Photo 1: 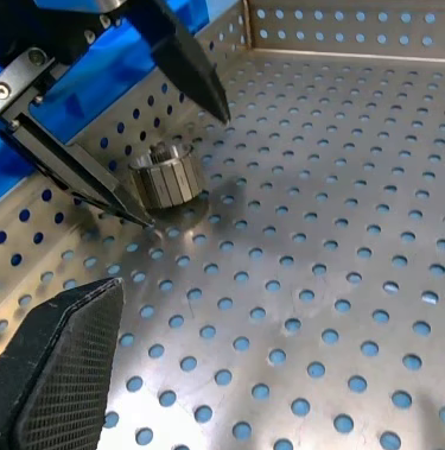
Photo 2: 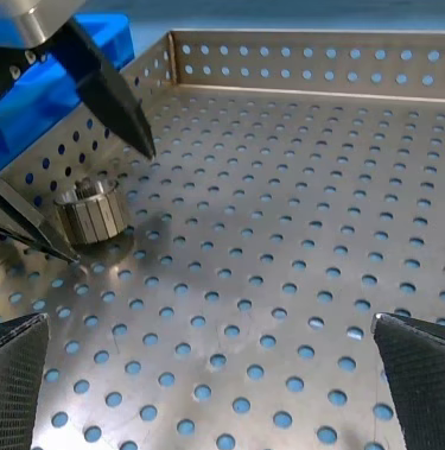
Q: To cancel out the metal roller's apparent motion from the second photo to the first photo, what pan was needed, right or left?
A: Right
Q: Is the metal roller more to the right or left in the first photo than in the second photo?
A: Right
